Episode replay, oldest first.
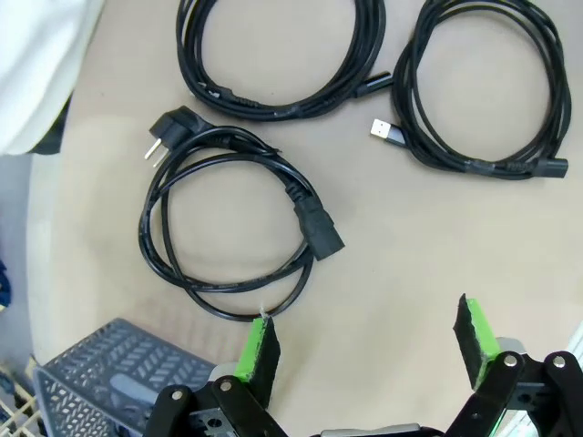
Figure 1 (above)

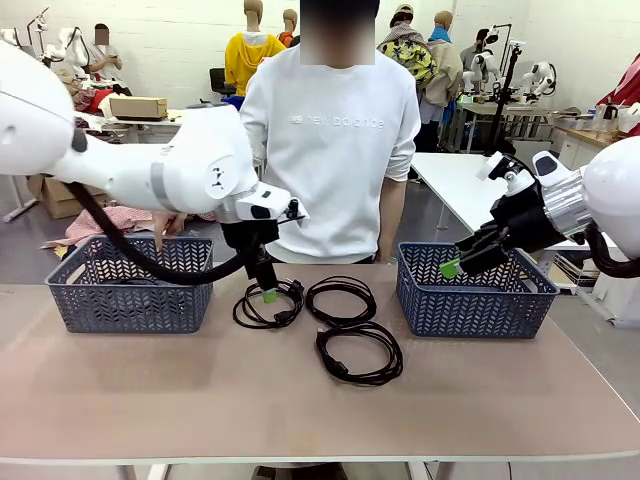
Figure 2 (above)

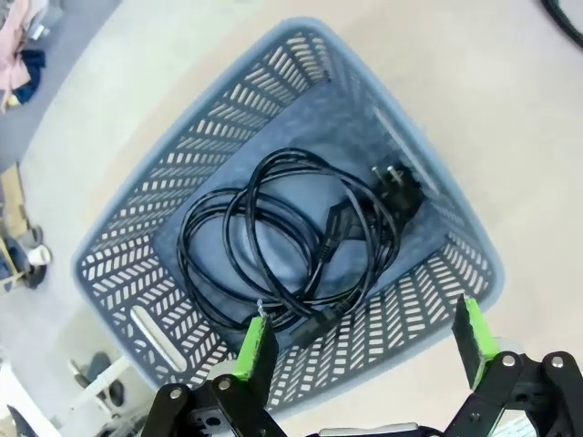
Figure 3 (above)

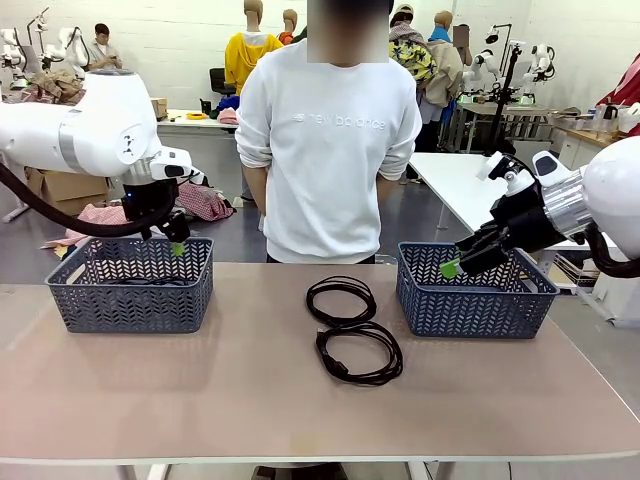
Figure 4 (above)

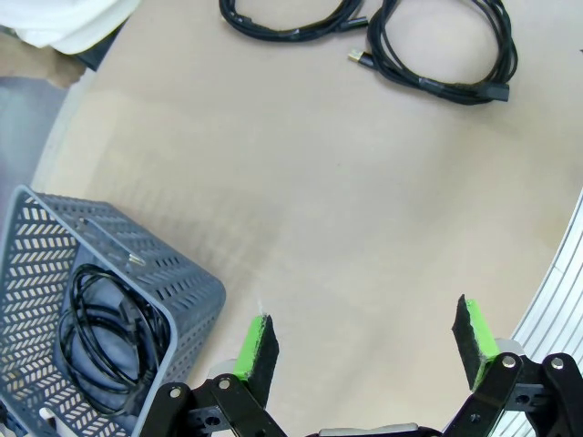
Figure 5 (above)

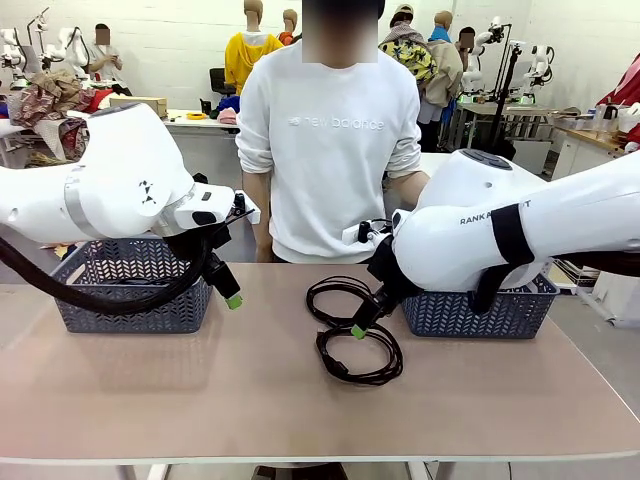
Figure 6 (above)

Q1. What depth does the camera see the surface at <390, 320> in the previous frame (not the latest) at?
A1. 310 millimeters, roughly.

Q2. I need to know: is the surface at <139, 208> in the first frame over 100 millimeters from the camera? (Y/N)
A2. Y.

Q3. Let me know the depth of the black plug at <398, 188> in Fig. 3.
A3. Looks like 267 millimeters.

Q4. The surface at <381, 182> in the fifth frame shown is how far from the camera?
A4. Roughly 307 millimeters.

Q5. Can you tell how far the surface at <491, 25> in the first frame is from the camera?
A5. Its depth is about 206 millimeters.

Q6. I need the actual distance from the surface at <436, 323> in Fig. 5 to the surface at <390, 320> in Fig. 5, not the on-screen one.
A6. Roughly 49 millimeters.

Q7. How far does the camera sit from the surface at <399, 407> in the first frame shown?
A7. Estimated at 301 millimeters.

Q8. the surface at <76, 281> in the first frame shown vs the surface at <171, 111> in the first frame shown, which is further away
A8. The surface at <76, 281> in the first frame shown is the farther one.

